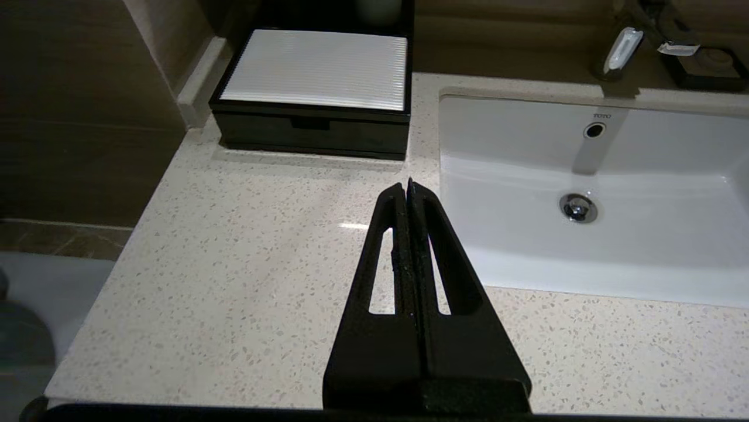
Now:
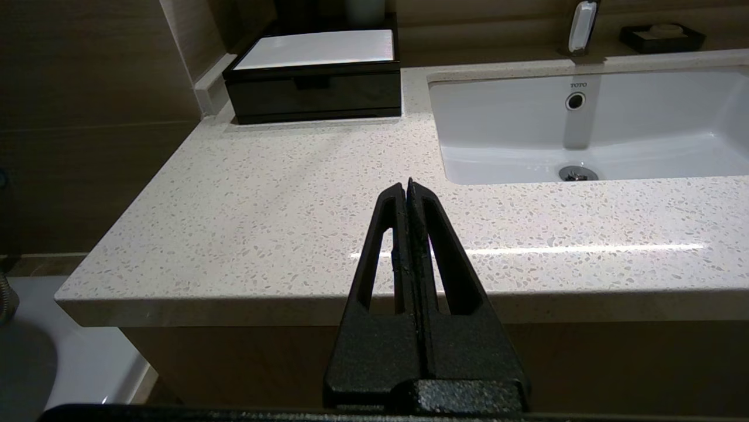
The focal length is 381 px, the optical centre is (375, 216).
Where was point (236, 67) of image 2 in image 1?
[225, 92]
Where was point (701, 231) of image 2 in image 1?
[677, 383]
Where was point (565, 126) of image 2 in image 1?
[578, 152]
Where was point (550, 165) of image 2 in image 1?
[553, 191]
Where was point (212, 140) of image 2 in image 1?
[199, 172]
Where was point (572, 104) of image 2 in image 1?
[590, 133]
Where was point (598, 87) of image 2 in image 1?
[622, 120]
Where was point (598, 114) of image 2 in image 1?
[615, 145]
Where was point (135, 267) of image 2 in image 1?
[125, 360]
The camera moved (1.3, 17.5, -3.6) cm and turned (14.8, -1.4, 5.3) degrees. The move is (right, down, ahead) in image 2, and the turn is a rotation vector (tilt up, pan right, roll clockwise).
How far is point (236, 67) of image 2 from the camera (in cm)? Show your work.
Match in image 1: (225, 92)
Lens distortion: small
With the camera's turn undone = (225, 92) rotated by (-14.8, 1.4, -5.3) degrees = (236, 208)
Shift in y = 208 − 67 = 141 px
Pixels from centre = 208 − 216 = -8 px
Depth = (focal length × move down − pixels from centre × move ahead) ÷ shift = (381 × 17.5 − (-8) × (-3.6)) ÷ 141 = (6667.5 − 28.8) ÷ 141 = 6638.7 ÷ 141 = 47.1 cm
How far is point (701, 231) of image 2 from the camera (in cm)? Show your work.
Match in image 1: (677, 383)
Lens distortion: small
With the camera's turn undone = (677, 383) rotated by (-14.8, 1.4, -5.3) degrees = (765, 487)
Shift in y = 487 − 231 = 256 px
Pixels from centre = 487 − 216 = 271 px
Depth = (focal length × move down − pixels from centre × move ahead) ÷ shift = (381 × 17.5 − 271 × (-3.6)) ÷ 256 = (6667.5 − (-975.6)) ÷ 256 = 7643.1 ÷ 256 = 29.9 cm
